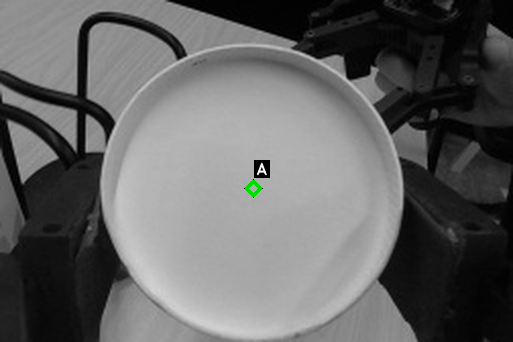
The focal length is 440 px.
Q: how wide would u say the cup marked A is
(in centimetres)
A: approx. 5.3 centimetres
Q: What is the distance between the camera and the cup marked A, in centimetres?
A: approx. 8.1 centimetres
